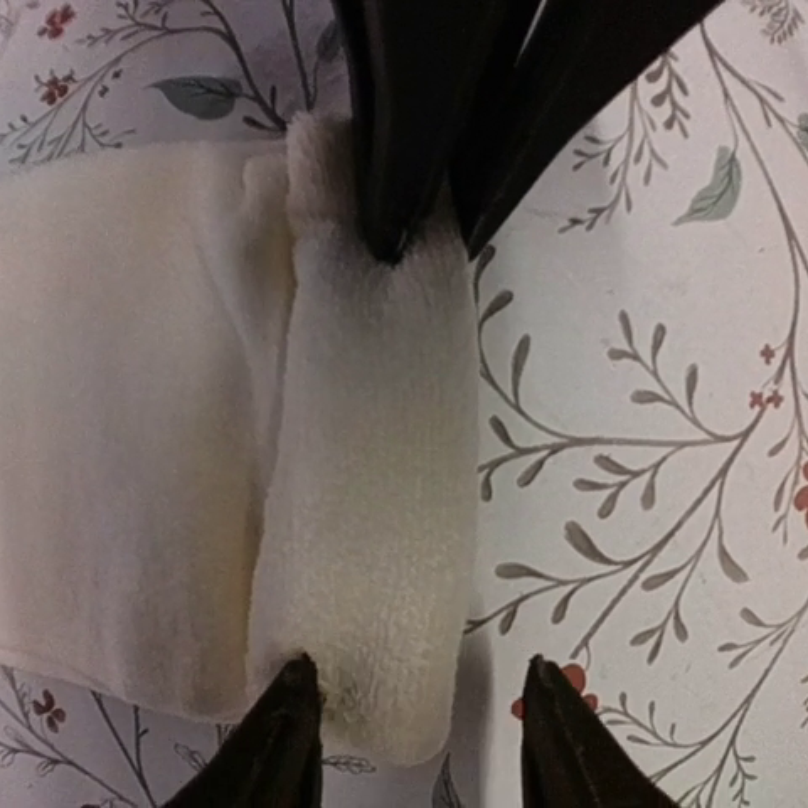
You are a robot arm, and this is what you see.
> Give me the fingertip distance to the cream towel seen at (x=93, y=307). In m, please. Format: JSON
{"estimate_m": 0.110}
